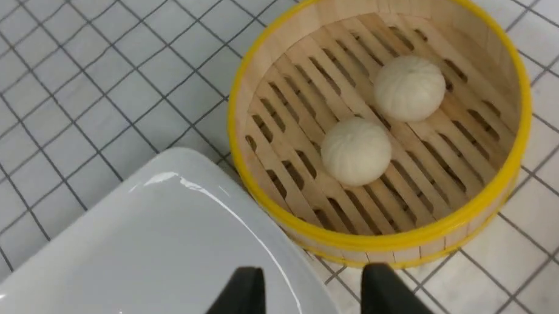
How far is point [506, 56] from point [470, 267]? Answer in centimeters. The distance is about 16.1cm.
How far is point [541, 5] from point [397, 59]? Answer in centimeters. The distance is about 17.0cm.
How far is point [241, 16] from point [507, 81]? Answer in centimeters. The distance is about 29.0cm.
